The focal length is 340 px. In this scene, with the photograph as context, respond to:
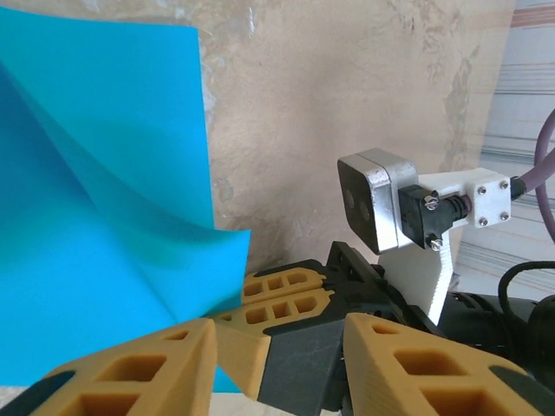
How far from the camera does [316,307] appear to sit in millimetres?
153

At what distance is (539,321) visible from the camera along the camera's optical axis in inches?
6.34

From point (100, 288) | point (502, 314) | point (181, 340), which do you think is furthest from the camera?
point (502, 314)

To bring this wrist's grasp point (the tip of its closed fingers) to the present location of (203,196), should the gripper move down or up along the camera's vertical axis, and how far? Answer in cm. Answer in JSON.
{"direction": "up", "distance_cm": 3.9}

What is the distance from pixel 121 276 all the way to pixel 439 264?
0.133 m

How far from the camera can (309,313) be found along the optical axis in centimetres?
15.0

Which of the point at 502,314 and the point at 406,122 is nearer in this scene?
the point at 502,314

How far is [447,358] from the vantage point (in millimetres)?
67

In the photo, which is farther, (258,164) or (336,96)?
(336,96)

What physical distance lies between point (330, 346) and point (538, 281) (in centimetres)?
63.5

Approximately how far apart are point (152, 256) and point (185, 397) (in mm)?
78

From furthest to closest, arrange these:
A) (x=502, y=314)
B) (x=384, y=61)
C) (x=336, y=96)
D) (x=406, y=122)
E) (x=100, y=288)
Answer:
(x=406, y=122), (x=384, y=61), (x=336, y=96), (x=502, y=314), (x=100, y=288)

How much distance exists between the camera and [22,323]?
0.366ft

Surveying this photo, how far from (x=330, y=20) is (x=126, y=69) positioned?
12.9cm

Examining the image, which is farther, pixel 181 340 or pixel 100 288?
pixel 100 288

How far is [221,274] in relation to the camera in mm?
149

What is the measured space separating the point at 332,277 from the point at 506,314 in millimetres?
96

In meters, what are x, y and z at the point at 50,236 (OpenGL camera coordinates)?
(-0.074, -0.010, -0.111)

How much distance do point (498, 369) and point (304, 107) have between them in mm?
161

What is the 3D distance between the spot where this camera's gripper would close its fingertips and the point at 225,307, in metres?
0.071

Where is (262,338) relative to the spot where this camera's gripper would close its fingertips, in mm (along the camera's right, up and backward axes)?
(-6, -20, -45)

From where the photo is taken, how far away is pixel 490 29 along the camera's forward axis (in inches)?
17.45

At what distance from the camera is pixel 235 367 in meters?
0.150

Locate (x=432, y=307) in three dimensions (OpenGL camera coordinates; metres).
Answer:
(0.073, -0.046, -0.154)

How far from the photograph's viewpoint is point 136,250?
0.433 ft

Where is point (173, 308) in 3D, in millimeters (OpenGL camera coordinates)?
(-44, -45, -148)

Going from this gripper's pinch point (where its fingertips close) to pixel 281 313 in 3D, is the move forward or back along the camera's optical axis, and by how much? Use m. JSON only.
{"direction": "forward", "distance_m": 0.067}
